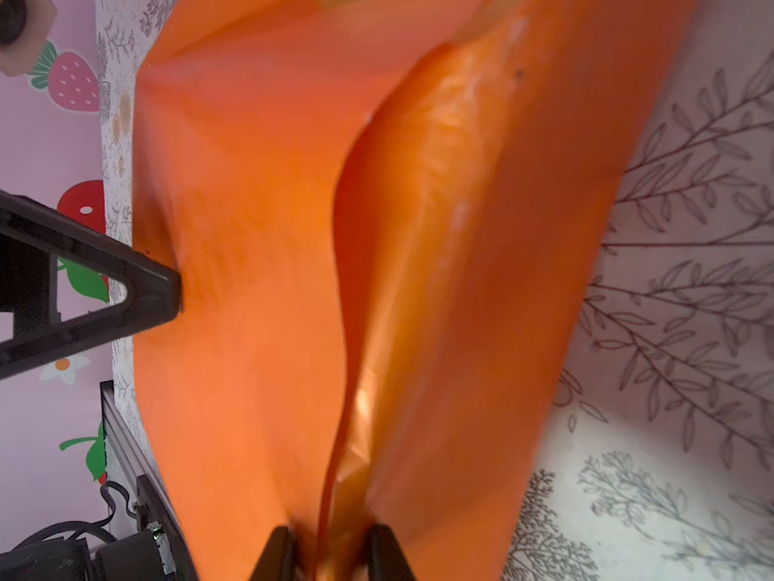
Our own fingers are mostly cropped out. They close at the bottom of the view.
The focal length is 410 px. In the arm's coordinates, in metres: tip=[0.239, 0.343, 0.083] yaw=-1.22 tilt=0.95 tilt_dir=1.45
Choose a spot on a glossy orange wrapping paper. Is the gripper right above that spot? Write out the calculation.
Glossy orange wrapping paper: at (382, 149)
Going straight down, the gripper lands at: (491, 464)
Offset right in the picture ~ 0.026 m (measured in the arm's xy plane; from this camera angle, the point appears left of the landing spot)
Offset up in the picture ~ 0.077 m
Picture right, in the arm's axes = (cos(yaw), sin(yaw)) = (cos(-1.22), sin(-1.22)) = (0.344, -0.939)
Picture up, in the arm's axes = (-sin(yaw), cos(yaw)) = (0.939, 0.344)
Move = offset right * picture right + offset up * picture up = 0.026 * (0.344, -0.939) + 0.077 * (0.939, 0.344) = (0.081, 0.002) m
Target = tip + move = (0.239, 0.343) + (0.081, 0.002) = (0.320, 0.345) m
Distance to move = sqrt(0.081**2 + 0.002**2) = 0.081 m
Lined up (within 0.02 m)? 0.081 >= 0.02, so no
